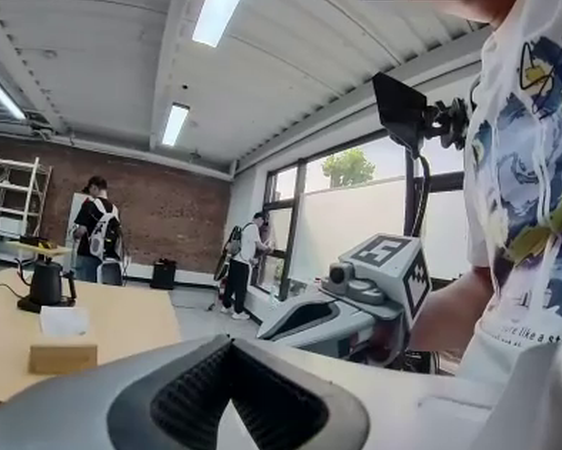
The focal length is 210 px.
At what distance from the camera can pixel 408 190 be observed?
6.246 feet

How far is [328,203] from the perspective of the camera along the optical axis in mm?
2852

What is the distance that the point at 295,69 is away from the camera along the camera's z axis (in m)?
1.899

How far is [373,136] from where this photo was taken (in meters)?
2.388

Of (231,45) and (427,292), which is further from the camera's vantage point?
(231,45)

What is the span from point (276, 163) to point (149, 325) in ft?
11.007

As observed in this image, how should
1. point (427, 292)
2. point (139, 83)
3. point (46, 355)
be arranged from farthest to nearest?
point (139, 83), point (46, 355), point (427, 292)

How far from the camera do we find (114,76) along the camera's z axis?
1792mm

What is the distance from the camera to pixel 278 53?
171.1cm

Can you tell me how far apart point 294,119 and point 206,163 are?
2.419 m

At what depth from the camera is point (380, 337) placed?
18.3 cm

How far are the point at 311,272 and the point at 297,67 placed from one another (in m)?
2.349

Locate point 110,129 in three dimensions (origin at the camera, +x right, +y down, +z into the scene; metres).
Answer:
(-3.072, -1.875, 3.031)

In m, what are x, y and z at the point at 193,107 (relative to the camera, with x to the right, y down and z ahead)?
(-1.129, -1.632, 2.578)

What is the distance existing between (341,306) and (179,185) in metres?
4.577

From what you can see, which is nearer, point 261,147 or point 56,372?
point 56,372

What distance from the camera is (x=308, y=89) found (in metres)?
2.181

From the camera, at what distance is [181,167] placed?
4.023 m

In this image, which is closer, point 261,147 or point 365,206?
point 365,206

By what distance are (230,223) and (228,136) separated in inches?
73.54

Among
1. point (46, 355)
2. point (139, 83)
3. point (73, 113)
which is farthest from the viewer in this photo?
point (73, 113)

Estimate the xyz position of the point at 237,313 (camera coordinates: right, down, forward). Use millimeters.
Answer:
(-613, 1327, 3011)

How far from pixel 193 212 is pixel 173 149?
140.1cm
